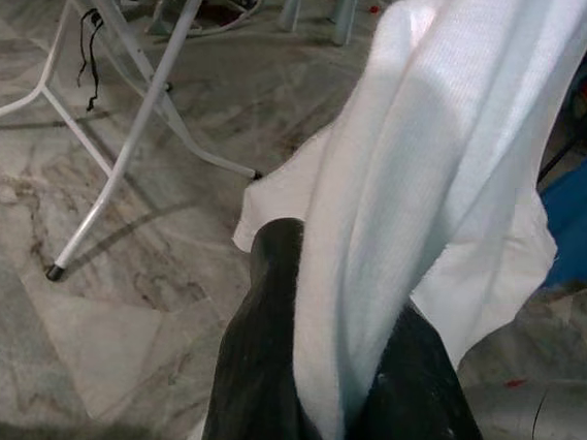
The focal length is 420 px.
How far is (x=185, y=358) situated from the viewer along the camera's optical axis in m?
0.832

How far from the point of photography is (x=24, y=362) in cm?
76.0

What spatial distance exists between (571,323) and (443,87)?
4.571 ft

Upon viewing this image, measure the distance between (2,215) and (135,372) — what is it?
0.483 metres

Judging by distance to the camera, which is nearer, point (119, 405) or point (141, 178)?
point (119, 405)

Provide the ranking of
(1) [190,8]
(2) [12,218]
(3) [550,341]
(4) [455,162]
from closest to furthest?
(4) [455,162], (1) [190,8], (2) [12,218], (3) [550,341]

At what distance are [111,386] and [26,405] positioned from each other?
5.47 inches

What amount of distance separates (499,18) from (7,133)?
1.298 m

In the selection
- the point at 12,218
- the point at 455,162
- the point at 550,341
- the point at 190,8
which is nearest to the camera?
the point at 455,162

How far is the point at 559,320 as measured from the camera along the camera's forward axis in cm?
118.1

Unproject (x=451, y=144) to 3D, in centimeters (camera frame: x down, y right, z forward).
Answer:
(-1.1, 2.3, 6.2)

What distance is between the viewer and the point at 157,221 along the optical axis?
1025 mm

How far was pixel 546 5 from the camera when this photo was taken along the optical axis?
7.0 cm

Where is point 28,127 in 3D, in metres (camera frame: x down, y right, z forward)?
(-0.250, -0.718, 1.117)

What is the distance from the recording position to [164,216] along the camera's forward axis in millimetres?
1040

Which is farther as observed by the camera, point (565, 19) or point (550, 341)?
point (550, 341)

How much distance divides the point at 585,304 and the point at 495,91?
1475 mm

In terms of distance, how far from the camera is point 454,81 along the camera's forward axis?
6.3 centimetres

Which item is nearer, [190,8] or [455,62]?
[455,62]

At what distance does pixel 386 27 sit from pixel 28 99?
1236mm

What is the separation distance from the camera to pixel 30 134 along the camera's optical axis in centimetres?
110.0

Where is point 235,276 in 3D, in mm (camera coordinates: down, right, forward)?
(132, -135, 980)

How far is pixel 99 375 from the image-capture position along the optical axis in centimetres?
77.8
